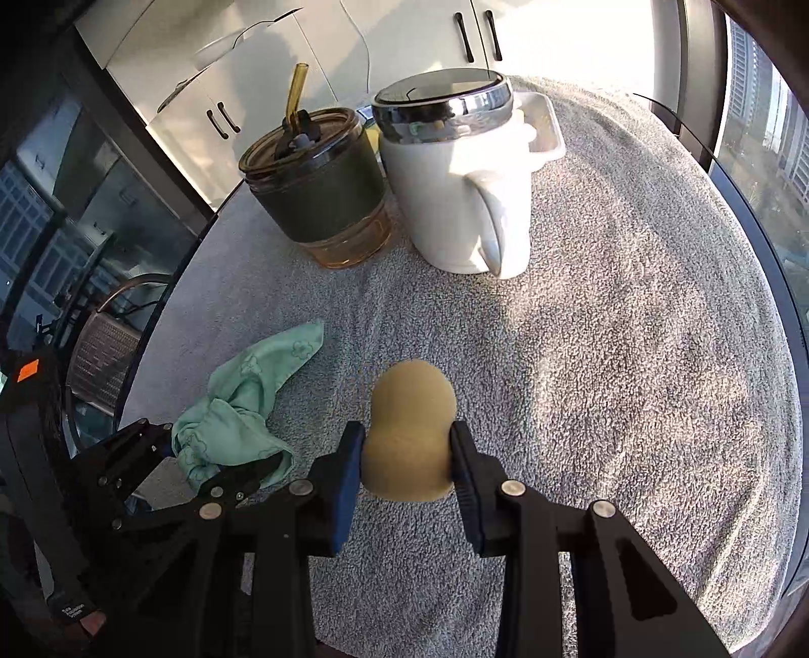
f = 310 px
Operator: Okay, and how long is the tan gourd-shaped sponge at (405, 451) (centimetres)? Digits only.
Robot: 5.3
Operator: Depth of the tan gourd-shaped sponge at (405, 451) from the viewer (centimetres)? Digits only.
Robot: 10.1
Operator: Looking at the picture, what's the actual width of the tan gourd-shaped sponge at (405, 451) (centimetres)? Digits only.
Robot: 2.8
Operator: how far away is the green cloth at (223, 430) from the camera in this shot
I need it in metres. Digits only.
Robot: 0.132
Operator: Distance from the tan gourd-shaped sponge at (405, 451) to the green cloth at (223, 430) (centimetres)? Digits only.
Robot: 9.6
